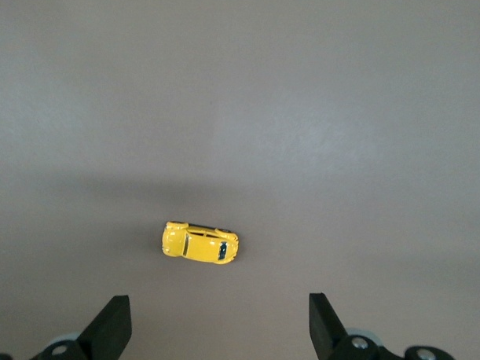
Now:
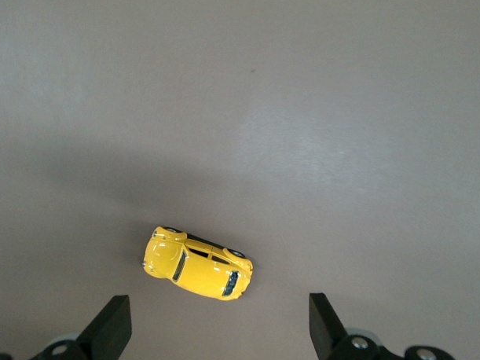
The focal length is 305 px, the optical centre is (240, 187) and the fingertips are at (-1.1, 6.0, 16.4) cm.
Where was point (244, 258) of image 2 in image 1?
[230, 232]
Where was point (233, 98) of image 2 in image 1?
[202, 124]
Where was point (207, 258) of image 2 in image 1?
[202, 236]
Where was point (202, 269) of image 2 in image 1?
[201, 244]
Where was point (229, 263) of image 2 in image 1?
[219, 237]
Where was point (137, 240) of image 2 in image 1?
[155, 234]
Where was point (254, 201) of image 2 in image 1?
[230, 193]
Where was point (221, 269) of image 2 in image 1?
[215, 242]
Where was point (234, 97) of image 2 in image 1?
[202, 123]
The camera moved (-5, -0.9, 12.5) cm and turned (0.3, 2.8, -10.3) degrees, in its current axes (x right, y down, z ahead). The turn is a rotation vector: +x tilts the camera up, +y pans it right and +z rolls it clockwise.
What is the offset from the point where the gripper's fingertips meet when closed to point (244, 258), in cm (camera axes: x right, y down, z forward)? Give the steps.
Match in image 1: (230, 232)
Lens distortion: small
With the camera's turn undone = (230, 232) rotated by (-0.3, -2.8, 10.3) degrees = (207, 230)
Shift in x = 207 - 244 = -37 px
Pixels from centre = 207 - 240 = -33 px
Depth = (focal length * move right - pixels from centre * move ahead) / shift = (305 * (-5) - (-33) * 12.5) / (-37) = (-1525 - (-412.5)) / (-37) = -1112.5 / (-37) = 30.1 cm
Right of the camera = (x - centre x) * depth / focal length = (244 - 240) * 30.1 / 305 = 0.4 cm
Down from the camera = (y - centre y) * depth / focal length = (258 - 187) * 30.1 / 305 = 7.0 cm
Offset = (right, down, depth) - fingertips = (0.4, 7.0, 30.1) - (-1.1, 6.0, 16.4) = (1.5, 1.0, 13.7) cm
Between the fingers? no
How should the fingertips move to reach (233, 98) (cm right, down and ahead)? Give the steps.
Match in image 1: (202, 124)
Lens distortion: small
With the camera's turn undone = (202, 124) rotated by (-0.3, -2.8, 10.3) degrees = (199, 118)
Shift in x = 199 - 233 = -34 px
Pixels from centre = 199 - 240 = -41 px
Depth = (focal length * move right - pixels from centre * move ahead) / shift = (305 * (-5) - (-41) * 12.5) / (-34) = (-1525 - (-512.5)) / (-34) = -1012.5 / (-34) = 29.8 cm
Right of the camera = (x - centre x) * depth / focal length = (233 - 240) * 29.8 / 305 = -0.7 cm
Down from the camera = (y - centre y) * depth / focal length = (98 - 187) * 29.8 / 305 = -8.7 cm
Offset = (right, down, depth) - fingertips = (-0.7, -8.7, 29.8) - (-1.1, 6.0, 16.4) = (0.4, -14.7, 13.4) cm
Between the fingers? no
